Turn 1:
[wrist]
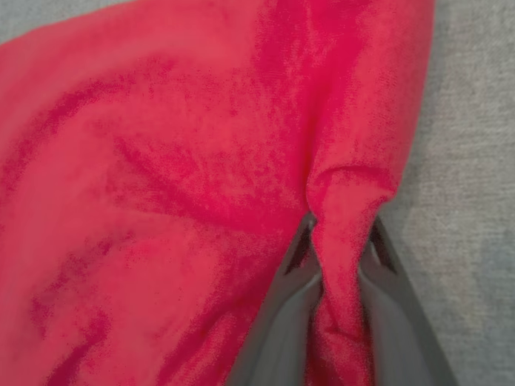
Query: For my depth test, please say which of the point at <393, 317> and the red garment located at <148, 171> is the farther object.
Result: the red garment located at <148, 171>
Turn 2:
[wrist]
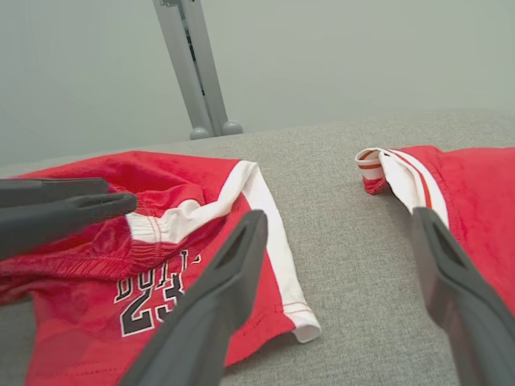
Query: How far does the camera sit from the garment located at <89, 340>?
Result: 21.5 centimetres
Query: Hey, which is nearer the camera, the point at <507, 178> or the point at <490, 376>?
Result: the point at <490, 376>
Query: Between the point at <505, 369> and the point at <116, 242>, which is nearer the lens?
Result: the point at <505, 369>
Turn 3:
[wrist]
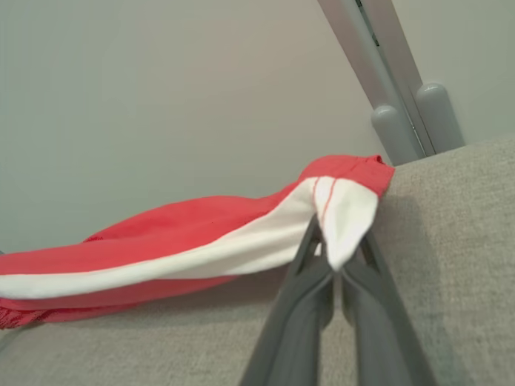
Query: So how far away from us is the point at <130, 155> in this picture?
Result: 64.7 centimetres
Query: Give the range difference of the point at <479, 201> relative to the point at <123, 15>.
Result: -33.5 centimetres
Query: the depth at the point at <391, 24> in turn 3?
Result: 39.7 centimetres
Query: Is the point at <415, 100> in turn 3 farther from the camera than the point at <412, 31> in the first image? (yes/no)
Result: yes
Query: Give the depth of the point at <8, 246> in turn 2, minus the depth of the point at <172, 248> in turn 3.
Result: -4.1 centimetres
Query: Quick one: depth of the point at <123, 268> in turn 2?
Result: 24.2 centimetres
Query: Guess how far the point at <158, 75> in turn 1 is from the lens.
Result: 13.4 centimetres
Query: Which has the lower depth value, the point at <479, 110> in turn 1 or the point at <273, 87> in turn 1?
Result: the point at <479, 110> in turn 1
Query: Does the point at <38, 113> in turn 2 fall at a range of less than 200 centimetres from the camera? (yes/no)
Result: yes
